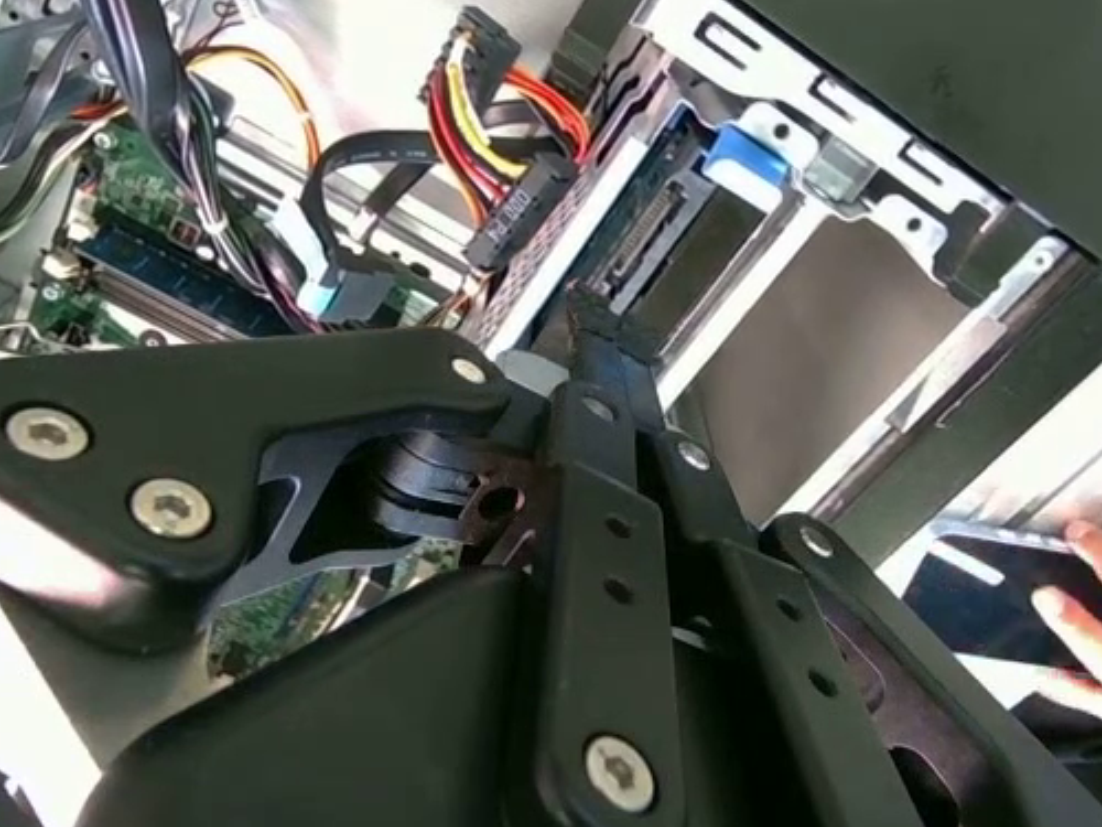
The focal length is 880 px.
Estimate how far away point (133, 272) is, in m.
0.324
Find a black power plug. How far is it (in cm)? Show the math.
Position in the image: (512, 217)
Edge pixels: (477, 270), (563, 155)
Apparent size = sqrt((563 - 477)^2 + (270 - 155)^2) = 144 px
Physical size: about 2.6 cm
Depth = focal length * physical size / apparent size = 880 * 2.6 / 144 = 15.9 cm
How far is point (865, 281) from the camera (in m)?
0.267
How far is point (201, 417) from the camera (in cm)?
8.4
